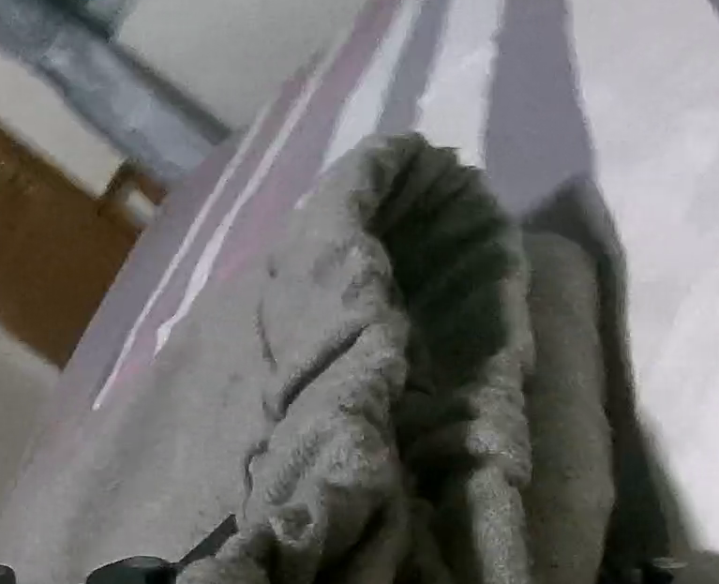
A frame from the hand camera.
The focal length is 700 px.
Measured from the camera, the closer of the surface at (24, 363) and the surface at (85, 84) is the surface at (85, 84).
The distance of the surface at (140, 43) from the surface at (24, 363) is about 1.33 meters.
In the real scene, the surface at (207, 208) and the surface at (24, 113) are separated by 1.19 meters, point to point.
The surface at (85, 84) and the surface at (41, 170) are 0.40 meters apart.
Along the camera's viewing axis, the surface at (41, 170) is 1.83 meters out.
